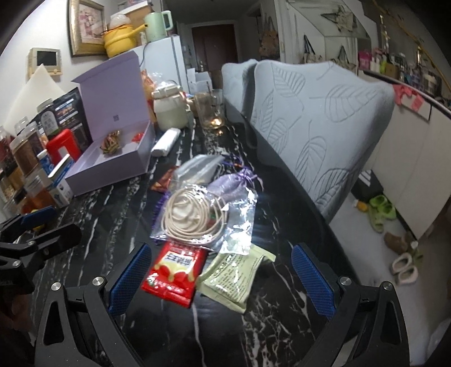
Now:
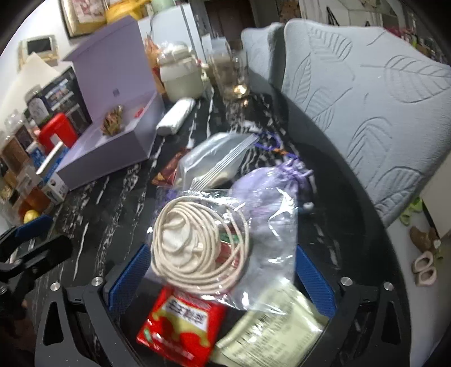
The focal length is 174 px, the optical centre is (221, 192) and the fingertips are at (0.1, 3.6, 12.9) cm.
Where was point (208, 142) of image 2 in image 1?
[192, 160]
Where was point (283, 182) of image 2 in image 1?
[238, 181]
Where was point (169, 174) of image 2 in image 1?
[164, 182]
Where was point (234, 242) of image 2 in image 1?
[218, 215]
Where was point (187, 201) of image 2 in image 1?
[190, 190]
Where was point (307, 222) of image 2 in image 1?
[258, 207]
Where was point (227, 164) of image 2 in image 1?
[204, 173]
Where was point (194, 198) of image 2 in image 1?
[194, 188]
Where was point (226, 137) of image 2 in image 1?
[204, 157]
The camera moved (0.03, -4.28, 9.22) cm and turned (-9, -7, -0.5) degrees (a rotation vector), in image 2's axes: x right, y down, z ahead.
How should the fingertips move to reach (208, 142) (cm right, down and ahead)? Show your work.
In image 1: (192, 160)
Lens distortion: small
With the camera's turn undone = (192, 160) rotated by (9, 7, 0.5) degrees = (213, 131)
Disparity in y = 131 - 142 = -11 px
Pixels from centre = 131 - 192 = -61 px
Depth = (focal length · move down - pixels from centre · move ahead) / disparity = (174 · (-4.28) - (-61) · 9.22) / (-11) = (-744.72 - (-562.42)) / (-11) = -182.3 / (-11) = 16.6 cm
Right of the camera = (x - centre x) · depth / focal length = (208 - 221) · 16.6 / 174 = -1.2 cm
Down from the camera = (y - centre y) · depth / focal length = (142 - 192) · 16.6 / 174 = -4.8 cm
Offset = (right, down, depth) - fingertips = (-1.2, -4.8, 16.6) - (0.1, 3.6, 12.9) = (-1.3, -8.4, 3.7) cm
Between the fingers? no
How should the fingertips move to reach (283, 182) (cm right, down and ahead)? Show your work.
In image 1: (238, 181)
Lens distortion: small
With the camera's turn undone = (238, 181) rotated by (9, 7, 0.5) degrees = (261, 153)
Disparity in y = 153 - 182 = -29 px
Pixels from centre = 153 - 192 = -39 px
Depth = (focal length · move down - pixels from centre · move ahead) / disparity = (174 · (-4.28) - (-39) · 9.22) / (-29) = (-744.72 - (-359.58)) / (-29) = -385.14 / (-29) = 13.3 cm
Right of the camera ≈ 5.0 cm
Down from the camera ≈ -0.8 cm
Offset = (right, down, depth) - fingertips = (5.0, -0.8, 13.3) - (0.1, 3.6, 12.9) = (4.9, -4.4, 0.4) cm
Between the fingers? no
